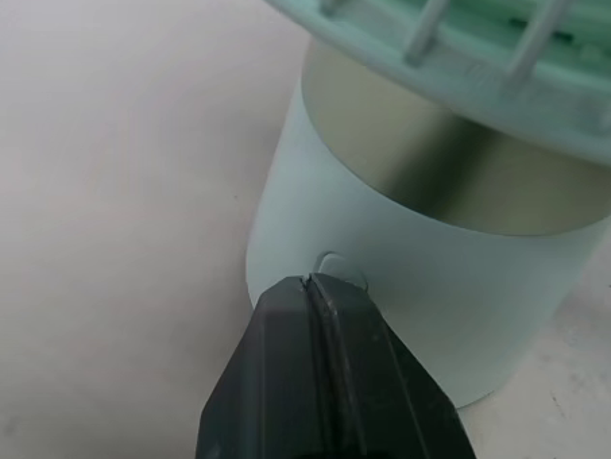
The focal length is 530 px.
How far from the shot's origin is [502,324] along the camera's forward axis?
0.105 m

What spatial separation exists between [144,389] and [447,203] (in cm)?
7.8

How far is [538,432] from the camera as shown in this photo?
122 millimetres

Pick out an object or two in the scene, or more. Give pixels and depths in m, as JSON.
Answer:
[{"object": "small button", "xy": [339, 266], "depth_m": 0.100}]

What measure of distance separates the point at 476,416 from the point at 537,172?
68 mm

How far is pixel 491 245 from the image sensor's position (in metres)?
0.089

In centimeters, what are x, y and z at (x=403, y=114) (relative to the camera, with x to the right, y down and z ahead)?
(1.5, -1.7, 8.2)

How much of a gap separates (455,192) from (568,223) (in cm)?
2.3

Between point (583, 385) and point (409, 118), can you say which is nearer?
point (409, 118)

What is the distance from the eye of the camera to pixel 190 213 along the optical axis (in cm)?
15.4

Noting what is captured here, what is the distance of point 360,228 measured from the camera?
9.4 cm

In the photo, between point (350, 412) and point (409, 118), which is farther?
point (409, 118)

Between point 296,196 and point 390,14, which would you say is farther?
point 296,196

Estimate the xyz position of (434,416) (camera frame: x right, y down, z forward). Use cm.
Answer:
(1.6, 2.3, 6.3)

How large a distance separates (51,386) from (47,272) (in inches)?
1.34

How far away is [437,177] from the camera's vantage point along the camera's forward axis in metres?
0.084

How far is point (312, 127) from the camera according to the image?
3.77 inches

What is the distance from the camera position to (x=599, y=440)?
12.2 centimetres
